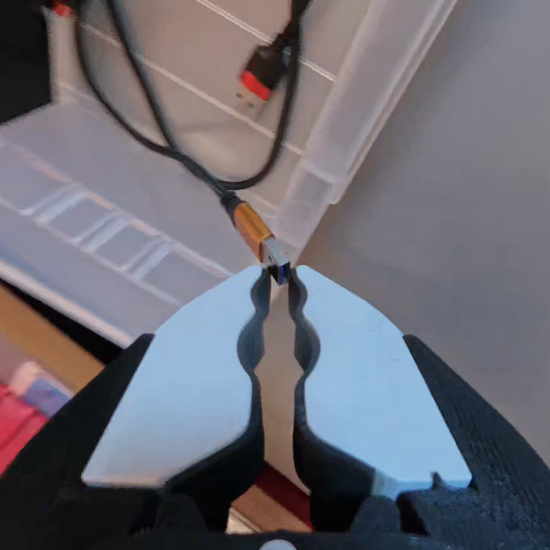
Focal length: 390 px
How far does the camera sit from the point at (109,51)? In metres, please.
about 0.193 metres
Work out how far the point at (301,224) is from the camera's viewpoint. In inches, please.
about 6.1 inches
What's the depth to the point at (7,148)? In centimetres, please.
about 18.6 centimetres
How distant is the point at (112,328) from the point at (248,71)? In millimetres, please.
about 117 millimetres
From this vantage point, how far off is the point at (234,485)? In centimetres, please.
about 7.1 centimetres
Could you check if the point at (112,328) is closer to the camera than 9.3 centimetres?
nope
